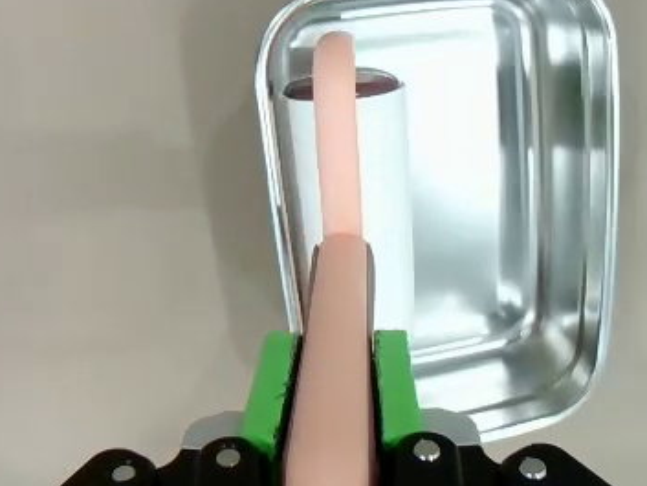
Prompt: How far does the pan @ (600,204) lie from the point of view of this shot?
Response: approx. 23.9cm

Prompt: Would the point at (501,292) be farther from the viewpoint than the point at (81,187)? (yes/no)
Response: yes

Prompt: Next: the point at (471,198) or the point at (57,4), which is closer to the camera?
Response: the point at (57,4)

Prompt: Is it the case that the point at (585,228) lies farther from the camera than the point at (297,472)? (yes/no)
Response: yes

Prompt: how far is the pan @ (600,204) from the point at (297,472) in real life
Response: approx. 17.8cm

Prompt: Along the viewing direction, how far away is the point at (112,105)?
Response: approx. 25.2cm

